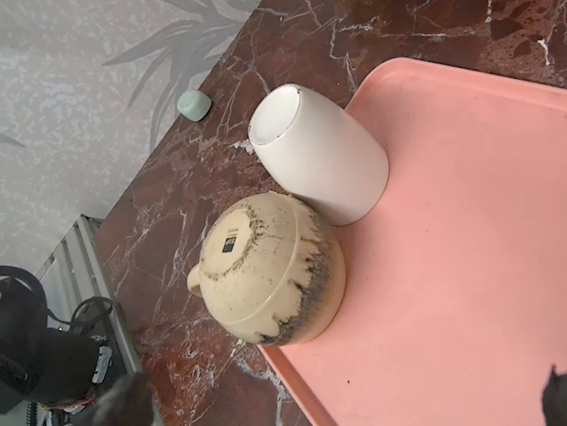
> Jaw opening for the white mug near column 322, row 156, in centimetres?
roughly 7.2 cm
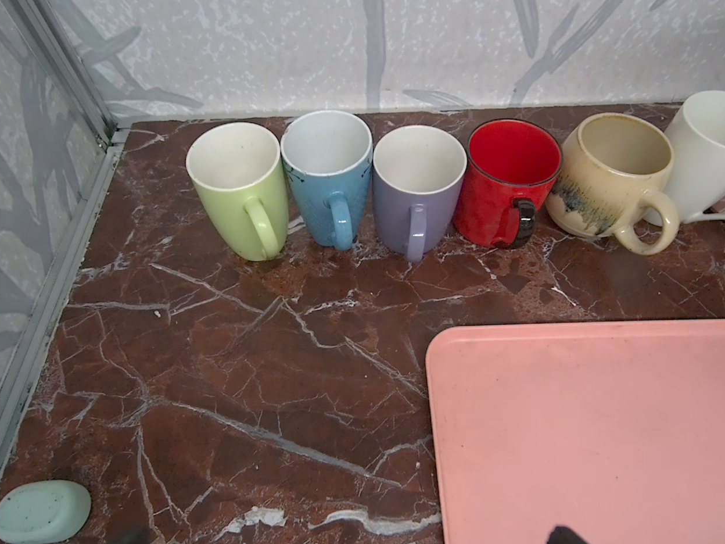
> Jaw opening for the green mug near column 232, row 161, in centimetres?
roughly 7.4 cm
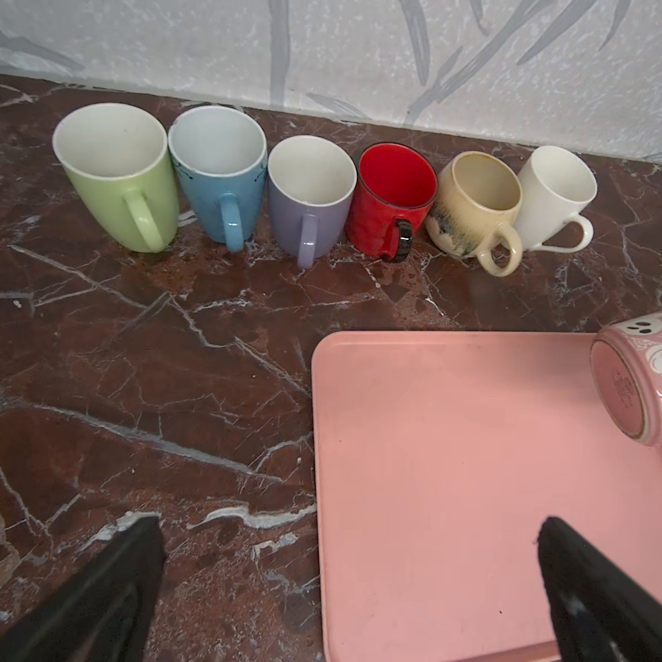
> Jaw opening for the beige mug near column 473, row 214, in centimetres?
roughly 8.7 cm
